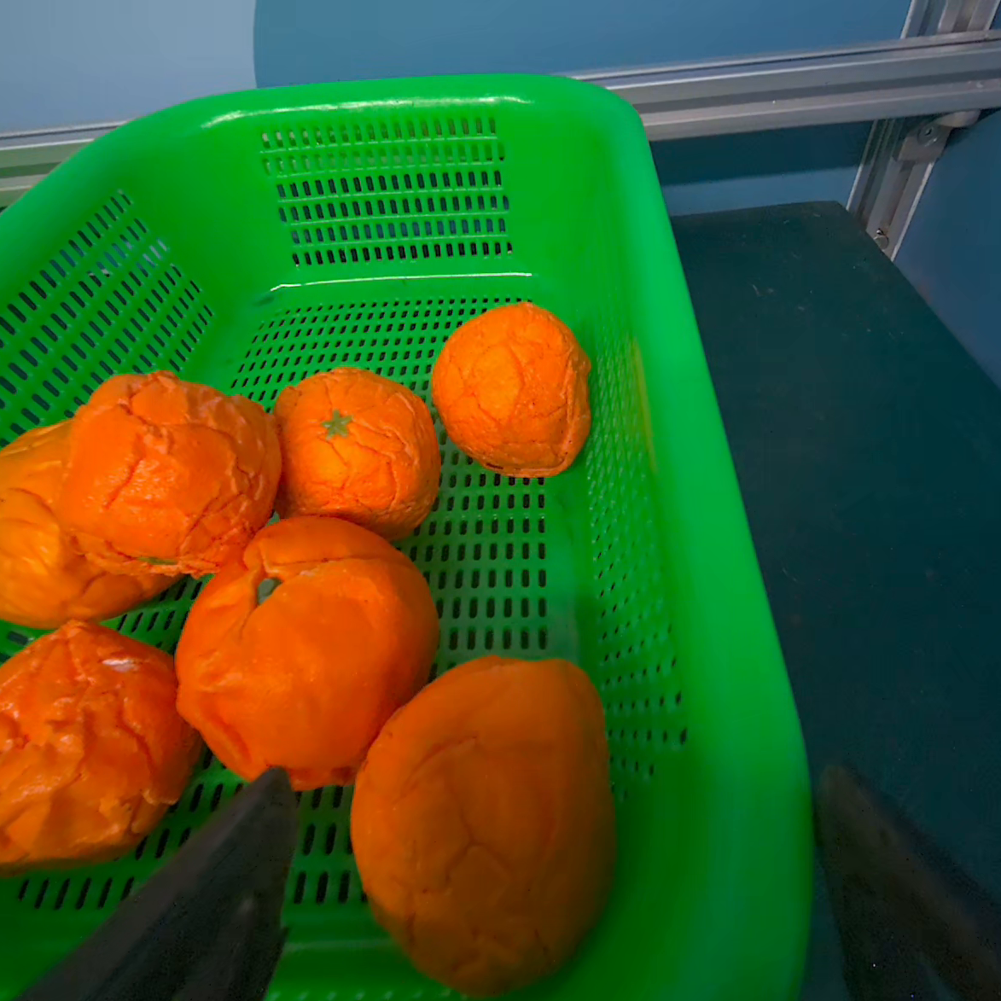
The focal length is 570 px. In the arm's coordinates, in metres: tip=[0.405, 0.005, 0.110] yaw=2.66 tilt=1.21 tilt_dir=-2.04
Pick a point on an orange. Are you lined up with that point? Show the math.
Orange: at (482, 823)
Where the gripper would land if lowered vertically: (552, 856)
Error right in the picture ≈ -0.014 m
Error up in the picture ≈ 0.005 m
Picture right, in the arm's axes = (cos(yaw), sin(yaw)) = (cos(2.66), sin(2.66)) = (-0.886, 0.463)
Picture up, in the arm's axes = (-sin(yaw), cos(yaw)) = (-0.463, -0.886)
Move = error right · picture right + error up · picture up = -0.014 · (-0.886, 0.463) + 0.005 · (-0.463, -0.886) = (0.010, -0.011) m
Goal = tip + move = (0.405, 0.005) + (0.010, -0.011) = (0.415, -0.006) m
Distance to move = √(0.010² + (-0.011)²) = 0.015 m
Lined up (within 0.02 m)? 0.015 < 0.02, so yes
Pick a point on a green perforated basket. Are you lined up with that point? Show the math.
Green perforated basket: at (271, 236)
Where the gripper would land if lowered vertically: (552, 856)
Error right in the picture ≈ -0.154 m
Error up in the picture ≈ 0.280 m
Picture right, in the arm's axes = (cos(yaw), sin(yaw)) = (cos(2.66), sin(2.66)) = (-0.886, 0.463)
Picture up, in the arm's axes = (-sin(yaw), cos(yaw)) = (-0.463, -0.886)
Move = error right · picture right + error up · picture up = -0.154 · (-0.886, 0.463) + 0.280 · (-0.463, -0.886) = (0.007, -0.319) m
Goal = tip + move = (0.405, 0.005) + (0.007, -0.319) = (0.412, -0.314) m
Distance to move = √(0.007² + (-0.319)²) = 0.319 m
Lined up (within 0.02 m)? 0.319 ≥ 0.02, so no
